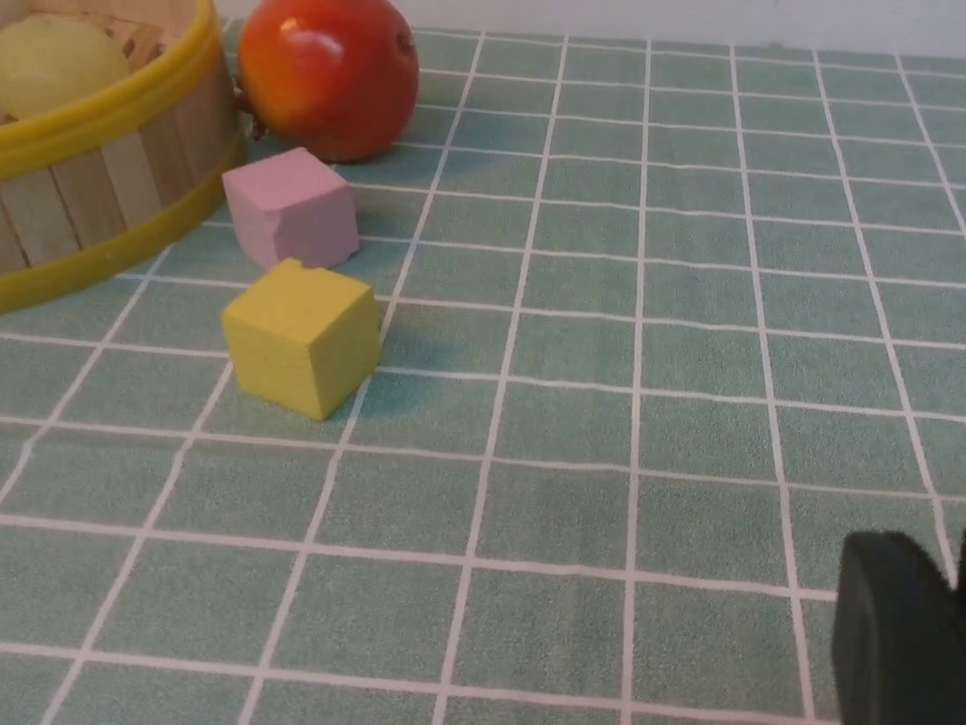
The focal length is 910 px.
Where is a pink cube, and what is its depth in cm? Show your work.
Position in the image: (290, 197)
Endpoints: (235, 229), (352, 196)
Size in pixels = √((352 - 235)² + (229 - 196)²) = 122 px
Real size ≈ 4.9 cm
Distance from the camera = focal length × real size / size in pixels = 910 × 4.9 / 122 = 36.5 cm
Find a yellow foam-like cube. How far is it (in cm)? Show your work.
Position in the image: (298, 323)
Endpoints: (226, 307), (375, 365)
Size in pixels = √((375 - 226)² + (365 - 307)²) = 160 px
Real size ≈ 5.3 cm
Distance from the camera = focal length × real size / size in pixels = 910 × 5.3 / 160 = 30.1 cm
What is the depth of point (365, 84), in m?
0.39
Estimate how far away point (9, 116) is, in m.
0.39
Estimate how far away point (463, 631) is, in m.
0.25
